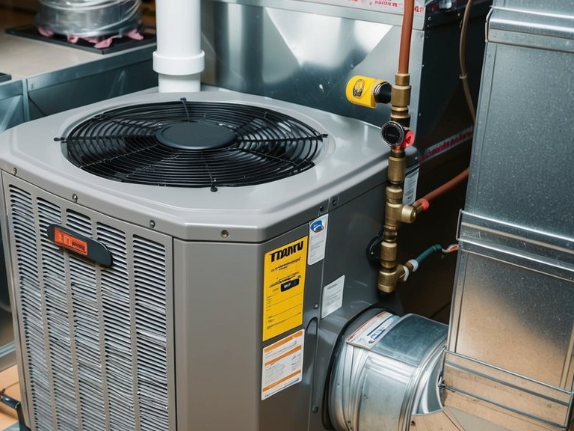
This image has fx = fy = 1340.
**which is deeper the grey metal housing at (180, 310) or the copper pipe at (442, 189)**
The copper pipe is the more distant one.

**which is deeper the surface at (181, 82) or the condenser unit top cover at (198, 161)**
The surface at (181, 82) is the more distant one.

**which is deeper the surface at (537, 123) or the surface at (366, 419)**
The surface at (366, 419) is the more distant one.

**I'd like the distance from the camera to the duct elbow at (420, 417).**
Its depth is about 2.76m.

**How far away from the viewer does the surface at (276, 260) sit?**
Looks like 2.53m.

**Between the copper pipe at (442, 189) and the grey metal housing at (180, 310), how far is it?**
About 0.75m, straight-line.

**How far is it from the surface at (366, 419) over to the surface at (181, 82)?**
Around 0.92m, point to point.

